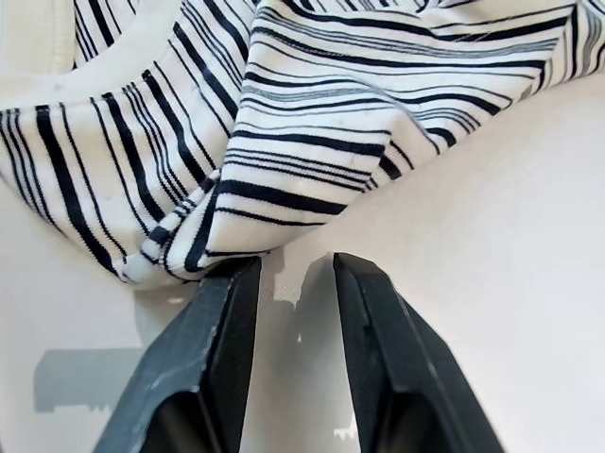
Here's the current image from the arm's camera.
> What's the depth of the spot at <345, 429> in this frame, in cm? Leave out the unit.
9.3
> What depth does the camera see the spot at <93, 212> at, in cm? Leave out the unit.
9.4
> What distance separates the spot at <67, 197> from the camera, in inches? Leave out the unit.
3.7
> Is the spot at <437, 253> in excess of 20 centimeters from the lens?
No.
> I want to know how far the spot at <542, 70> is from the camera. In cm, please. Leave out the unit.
12.0
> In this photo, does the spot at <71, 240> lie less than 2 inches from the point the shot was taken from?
No.
